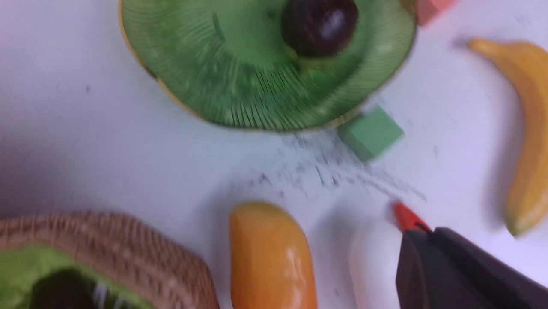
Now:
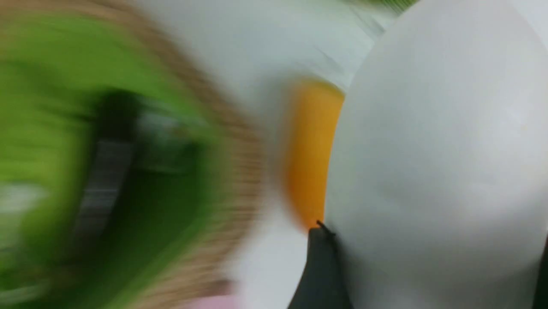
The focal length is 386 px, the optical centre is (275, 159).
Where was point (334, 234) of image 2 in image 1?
on the gripper
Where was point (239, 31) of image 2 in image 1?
[190, 179]
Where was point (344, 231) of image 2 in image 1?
out of view
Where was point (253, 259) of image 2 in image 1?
out of view
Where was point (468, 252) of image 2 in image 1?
out of view
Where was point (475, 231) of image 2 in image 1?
out of view
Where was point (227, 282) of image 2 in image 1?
out of view
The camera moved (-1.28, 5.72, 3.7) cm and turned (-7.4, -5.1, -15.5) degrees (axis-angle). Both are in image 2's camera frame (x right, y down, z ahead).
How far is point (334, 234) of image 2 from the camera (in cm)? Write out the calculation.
Match in image 1: it moves with the camera, so can't triangulate
Depth by eye ≈ 10.5 cm
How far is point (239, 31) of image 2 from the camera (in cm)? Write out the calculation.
Match in image 1: (190, 179)
Lens distortion: small
Without the rotation = (190, 179) rotated by (7.4, 5.1, 15.5) degrees = (229, 111)
Shift in y = 111 - 31 = 80 px
Pixels from centre = 111 - 159 = -48 px
Depth = (focal length × move down - pixels from centre × move ahead) / shift = (386 × 5.72 - (-48) × 3.7) / 80 = (2207.92 - (-177.6)) / 80 = 2385.52 / 80 = 29.8 cm
